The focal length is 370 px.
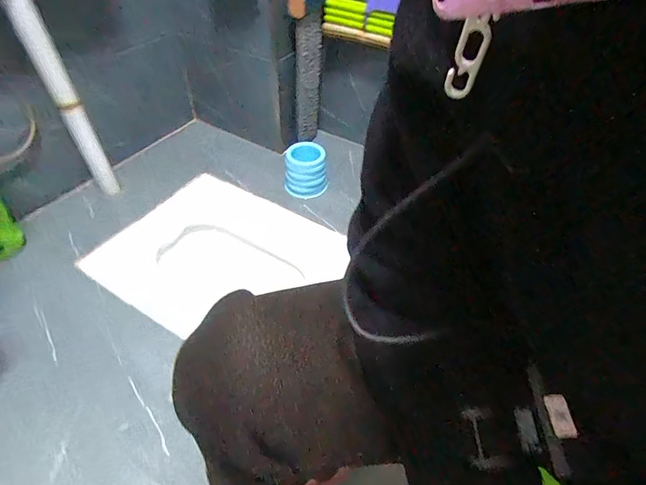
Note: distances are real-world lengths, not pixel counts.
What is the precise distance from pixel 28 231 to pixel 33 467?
0.590 meters

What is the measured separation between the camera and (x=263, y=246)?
1.110m

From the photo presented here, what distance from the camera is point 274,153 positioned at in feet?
3.907

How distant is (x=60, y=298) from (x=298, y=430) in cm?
68.5

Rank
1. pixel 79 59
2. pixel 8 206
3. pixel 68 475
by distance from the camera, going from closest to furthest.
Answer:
pixel 68 475, pixel 8 206, pixel 79 59

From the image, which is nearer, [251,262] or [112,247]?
[112,247]

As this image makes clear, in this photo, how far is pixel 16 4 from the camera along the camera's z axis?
726 millimetres

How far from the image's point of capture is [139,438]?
64.1 centimetres

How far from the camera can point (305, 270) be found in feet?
3.779

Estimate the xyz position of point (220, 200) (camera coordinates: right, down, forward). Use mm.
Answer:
(-298, -123, 1092)

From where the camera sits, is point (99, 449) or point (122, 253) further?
point (122, 253)

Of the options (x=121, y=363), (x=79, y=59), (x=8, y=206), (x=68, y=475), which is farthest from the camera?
(x=79, y=59)

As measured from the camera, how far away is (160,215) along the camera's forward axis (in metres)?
1.031

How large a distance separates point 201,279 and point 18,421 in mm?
494

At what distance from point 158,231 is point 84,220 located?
0.775 feet

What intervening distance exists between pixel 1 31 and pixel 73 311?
55.9 centimetres

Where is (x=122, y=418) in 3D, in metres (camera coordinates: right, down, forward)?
(-0.356, 0.312, 0.665)

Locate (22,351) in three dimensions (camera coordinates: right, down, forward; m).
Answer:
(-0.602, 0.218, 0.748)

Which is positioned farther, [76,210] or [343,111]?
[343,111]

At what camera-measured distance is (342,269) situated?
1148 millimetres

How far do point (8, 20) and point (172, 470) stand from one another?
2.918 feet

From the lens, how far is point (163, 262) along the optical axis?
1011 millimetres

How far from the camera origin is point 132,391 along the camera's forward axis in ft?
2.255
